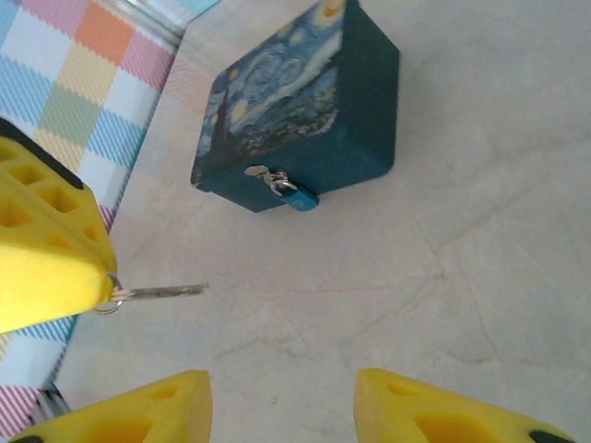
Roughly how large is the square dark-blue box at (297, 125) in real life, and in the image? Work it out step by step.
True span ≈ 19.8 cm
Edges: (209, 190), (399, 52)
Span in pixels = √((399 − 209)² + (190 − 52)²) = 235 px
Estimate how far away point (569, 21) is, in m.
0.249
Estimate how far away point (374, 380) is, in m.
0.082
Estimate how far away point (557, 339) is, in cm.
20.1
